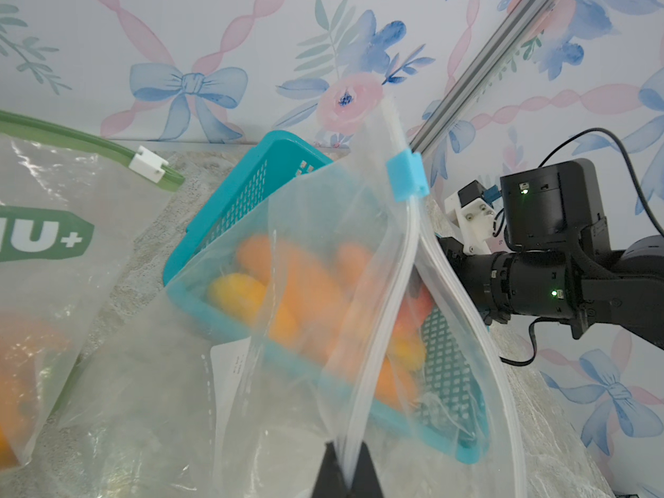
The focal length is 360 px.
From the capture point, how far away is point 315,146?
2.238 ft

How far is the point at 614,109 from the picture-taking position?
0.538m

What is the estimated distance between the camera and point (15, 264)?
166 mm

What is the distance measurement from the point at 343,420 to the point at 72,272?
0.556 ft

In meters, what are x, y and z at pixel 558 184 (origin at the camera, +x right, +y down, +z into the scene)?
(0.175, -0.046, 0.266)

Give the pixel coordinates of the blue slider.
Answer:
[406,177]

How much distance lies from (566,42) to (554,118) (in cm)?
11.1

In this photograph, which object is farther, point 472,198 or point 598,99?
point 598,99

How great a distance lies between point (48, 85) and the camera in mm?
400

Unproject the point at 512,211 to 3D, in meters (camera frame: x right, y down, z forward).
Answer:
(0.152, -0.029, 0.291)

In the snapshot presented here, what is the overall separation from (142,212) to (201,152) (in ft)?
1.162

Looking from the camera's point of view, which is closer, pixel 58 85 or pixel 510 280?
pixel 510 280

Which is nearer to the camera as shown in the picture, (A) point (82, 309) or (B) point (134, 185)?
(B) point (134, 185)

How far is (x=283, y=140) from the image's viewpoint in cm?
45.0

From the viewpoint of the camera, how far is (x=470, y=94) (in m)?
0.703

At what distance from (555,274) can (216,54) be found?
1.455 ft

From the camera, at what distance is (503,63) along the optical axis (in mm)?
660

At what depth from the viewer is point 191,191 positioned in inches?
18.67
